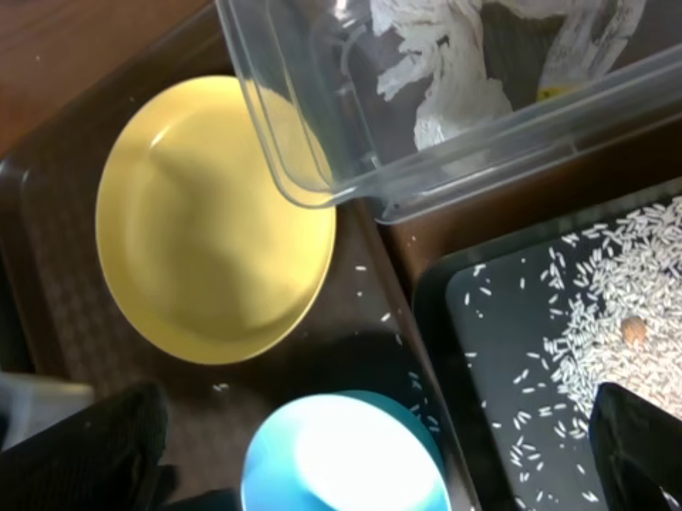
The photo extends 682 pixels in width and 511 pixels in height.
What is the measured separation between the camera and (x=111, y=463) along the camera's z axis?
7.9cm

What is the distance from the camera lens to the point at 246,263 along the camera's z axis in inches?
12.27

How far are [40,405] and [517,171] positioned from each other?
0.243 metres

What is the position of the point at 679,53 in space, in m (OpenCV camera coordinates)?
(0.113, -0.068, 0.145)

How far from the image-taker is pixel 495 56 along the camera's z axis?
0.765 feet

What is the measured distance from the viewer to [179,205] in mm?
331

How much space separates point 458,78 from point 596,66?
66mm

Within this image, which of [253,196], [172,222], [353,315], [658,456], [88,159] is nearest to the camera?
[658,456]

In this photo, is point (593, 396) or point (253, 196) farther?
point (253, 196)

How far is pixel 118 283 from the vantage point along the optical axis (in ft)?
1.098

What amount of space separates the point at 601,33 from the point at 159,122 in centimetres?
27.3

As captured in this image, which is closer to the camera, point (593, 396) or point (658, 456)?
point (658, 456)

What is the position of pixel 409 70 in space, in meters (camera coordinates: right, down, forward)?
(0.038, -0.102, 0.250)

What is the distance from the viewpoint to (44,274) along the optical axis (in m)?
0.387

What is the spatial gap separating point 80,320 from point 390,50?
0.307 metres

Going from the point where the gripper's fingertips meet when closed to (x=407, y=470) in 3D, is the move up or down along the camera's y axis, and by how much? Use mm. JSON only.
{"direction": "down", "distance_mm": 94}

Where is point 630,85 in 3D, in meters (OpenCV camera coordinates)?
(0.099, -0.058, 0.151)

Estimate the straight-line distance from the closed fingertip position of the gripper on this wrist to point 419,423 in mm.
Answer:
181

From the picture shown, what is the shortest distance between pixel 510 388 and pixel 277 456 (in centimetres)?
14.3

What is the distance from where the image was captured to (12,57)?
15.90 inches

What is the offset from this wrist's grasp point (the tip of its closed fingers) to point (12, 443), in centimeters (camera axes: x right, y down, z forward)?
(-12.4, 3.3, 7.9)

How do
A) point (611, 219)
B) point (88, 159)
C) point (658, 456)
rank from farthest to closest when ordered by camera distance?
point (88, 159), point (611, 219), point (658, 456)

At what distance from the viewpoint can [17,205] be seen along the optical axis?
395 millimetres

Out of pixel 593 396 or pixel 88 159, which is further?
pixel 88 159

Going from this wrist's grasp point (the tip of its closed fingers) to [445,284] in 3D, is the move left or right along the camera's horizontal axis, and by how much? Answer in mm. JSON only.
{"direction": "right", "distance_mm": 53}

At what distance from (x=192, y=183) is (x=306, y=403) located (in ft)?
0.562

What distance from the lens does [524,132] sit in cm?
15.8
